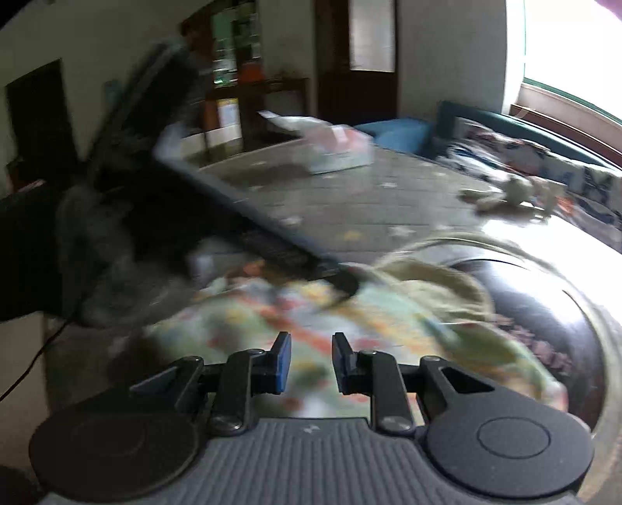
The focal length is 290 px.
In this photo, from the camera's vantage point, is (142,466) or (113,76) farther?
(113,76)

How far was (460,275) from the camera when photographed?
0.24 m

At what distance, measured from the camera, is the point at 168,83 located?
10.4 cm

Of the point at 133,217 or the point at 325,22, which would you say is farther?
the point at 325,22

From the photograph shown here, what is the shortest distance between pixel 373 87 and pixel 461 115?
938 millimetres

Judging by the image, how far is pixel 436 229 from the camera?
0.33 m

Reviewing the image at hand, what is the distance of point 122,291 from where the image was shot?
0.461 feet

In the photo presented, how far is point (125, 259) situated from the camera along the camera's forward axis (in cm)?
13.3

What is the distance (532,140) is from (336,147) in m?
1.47

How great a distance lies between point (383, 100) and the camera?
6.593ft

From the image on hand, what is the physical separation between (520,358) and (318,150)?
406 mm

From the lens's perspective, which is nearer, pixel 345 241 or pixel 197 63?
pixel 197 63

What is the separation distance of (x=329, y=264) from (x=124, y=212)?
11.6cm

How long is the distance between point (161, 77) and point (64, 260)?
0.375 feet

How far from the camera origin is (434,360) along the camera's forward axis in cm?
8.5

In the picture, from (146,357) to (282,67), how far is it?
2.96 meters

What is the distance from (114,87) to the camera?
2968mm

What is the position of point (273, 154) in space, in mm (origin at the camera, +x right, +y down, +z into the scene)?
(-79, -241, 569)

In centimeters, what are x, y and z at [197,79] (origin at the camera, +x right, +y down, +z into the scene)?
(-5.5, -9.2, 11.0)

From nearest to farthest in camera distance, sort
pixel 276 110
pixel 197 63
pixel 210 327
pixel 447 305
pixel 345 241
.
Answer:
1. pixel 197 63
2. pixel 210 327
3. pixel 447 305
4. pixel 345 241
5. pixel 276 110

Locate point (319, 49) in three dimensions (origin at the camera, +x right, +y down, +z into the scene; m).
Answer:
(0.076, -1.945, 2.009)

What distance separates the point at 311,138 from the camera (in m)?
0.45

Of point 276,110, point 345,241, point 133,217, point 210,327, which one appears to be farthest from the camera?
point 276,110
